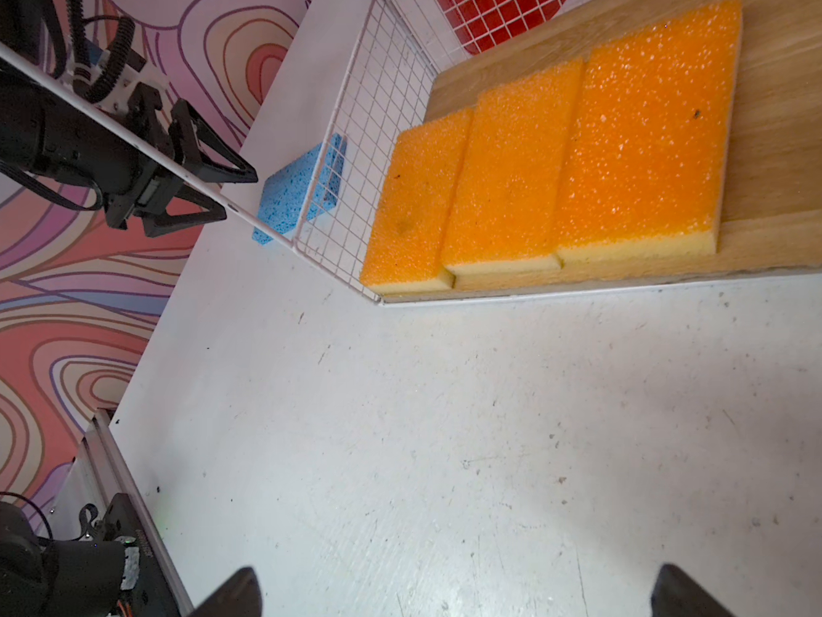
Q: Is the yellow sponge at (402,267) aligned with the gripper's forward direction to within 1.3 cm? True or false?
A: false
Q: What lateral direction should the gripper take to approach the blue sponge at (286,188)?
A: left
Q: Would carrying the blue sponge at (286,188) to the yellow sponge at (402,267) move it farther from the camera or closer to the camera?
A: closer
